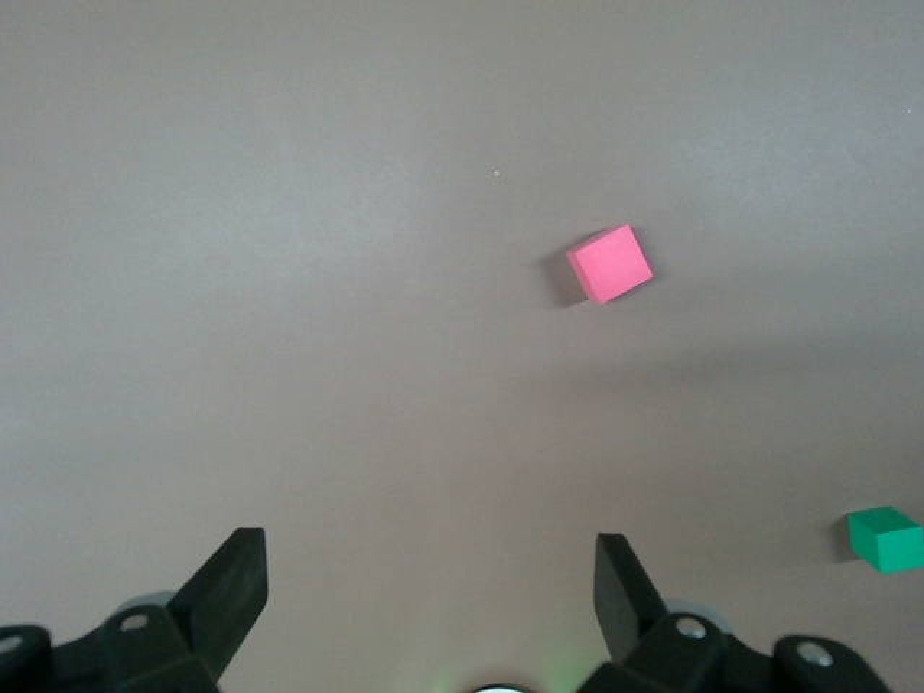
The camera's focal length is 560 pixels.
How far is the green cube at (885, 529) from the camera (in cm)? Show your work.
Physical size ≈ 7.3 cm
Endpoints: (882, 507), (892, 572)
Apparent size = √((892 − 882)² + (572 − 507)²) = 66 px
Depth = focal length × physical size ÷ apparent size = 560 × 7.3 ÷ 66 = 61.9 cm
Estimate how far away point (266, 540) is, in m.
0.69
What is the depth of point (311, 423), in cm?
66.2
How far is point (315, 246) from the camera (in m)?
0.62
